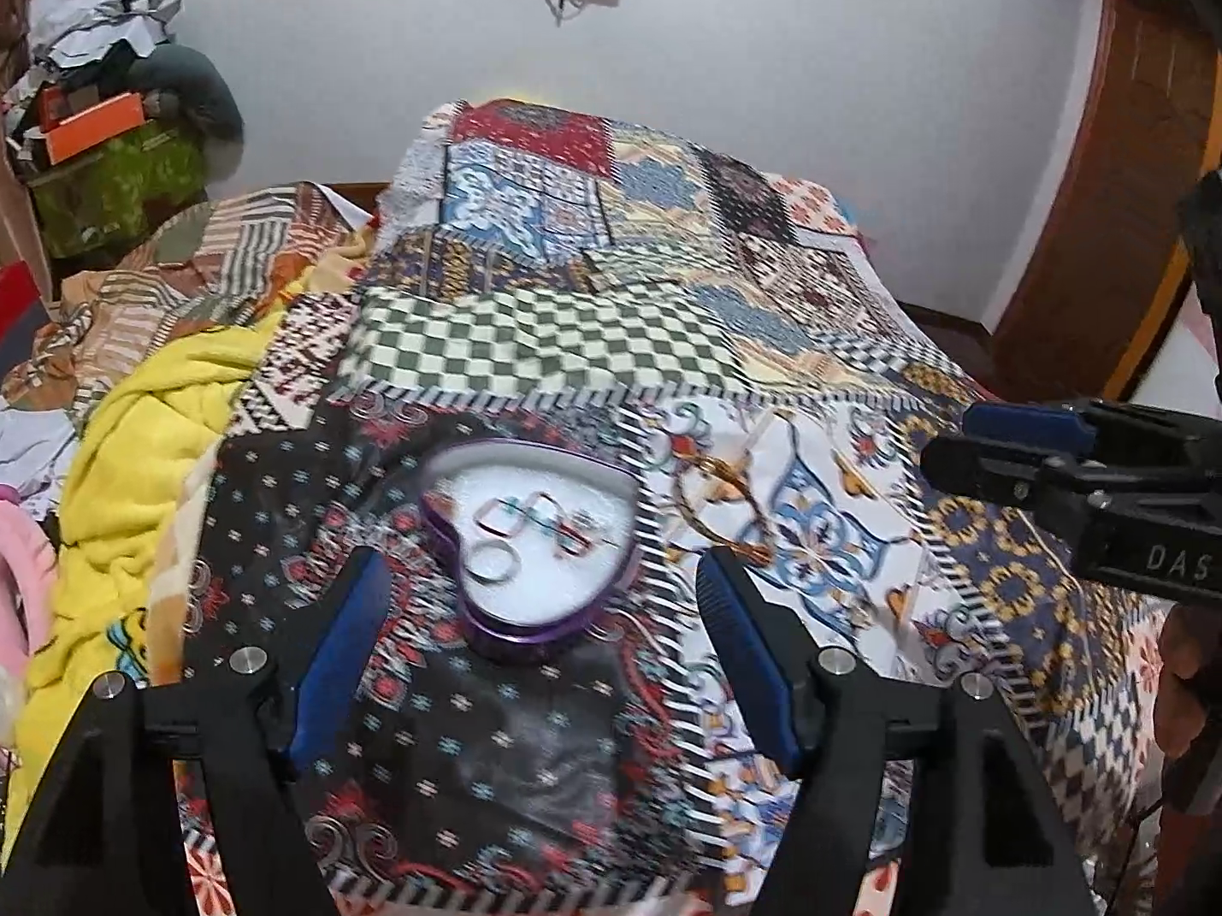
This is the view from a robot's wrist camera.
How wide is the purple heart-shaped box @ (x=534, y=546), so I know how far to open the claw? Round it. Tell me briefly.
It measures about 0.09m.
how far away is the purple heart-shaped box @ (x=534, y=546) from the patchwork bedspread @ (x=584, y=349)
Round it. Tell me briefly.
Just about 0.16m.
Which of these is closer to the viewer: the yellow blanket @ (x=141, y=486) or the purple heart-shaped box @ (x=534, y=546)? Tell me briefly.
That's the purple heart-shaped box.
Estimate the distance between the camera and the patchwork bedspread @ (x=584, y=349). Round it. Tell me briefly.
Estimated at 0.34m.
